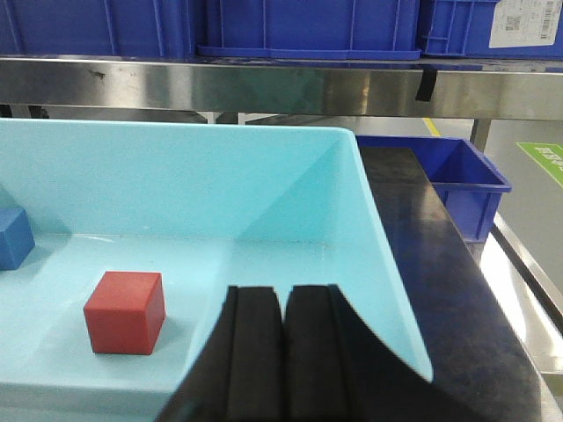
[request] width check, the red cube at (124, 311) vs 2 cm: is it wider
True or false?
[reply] true
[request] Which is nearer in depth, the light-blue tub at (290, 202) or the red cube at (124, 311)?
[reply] red cube
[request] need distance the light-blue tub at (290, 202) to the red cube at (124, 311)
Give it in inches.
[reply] 6.3
